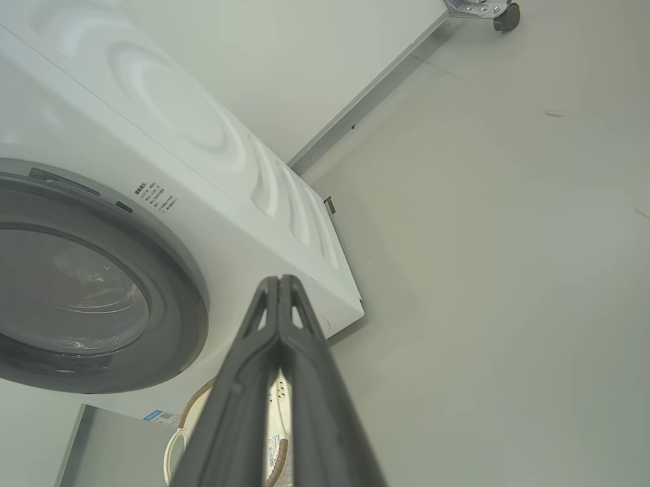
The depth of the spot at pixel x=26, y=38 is 12.0 inches.
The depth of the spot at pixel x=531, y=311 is 19.2 inches.
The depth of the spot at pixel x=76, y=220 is 14.0 inches.
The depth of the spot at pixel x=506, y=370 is 18.4 inches.
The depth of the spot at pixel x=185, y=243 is 17.3 inches.
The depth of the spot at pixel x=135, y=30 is 22.3 inches.
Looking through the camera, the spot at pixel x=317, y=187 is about 40.8 inches away.
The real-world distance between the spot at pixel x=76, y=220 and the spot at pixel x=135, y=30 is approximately 16.8 inches.
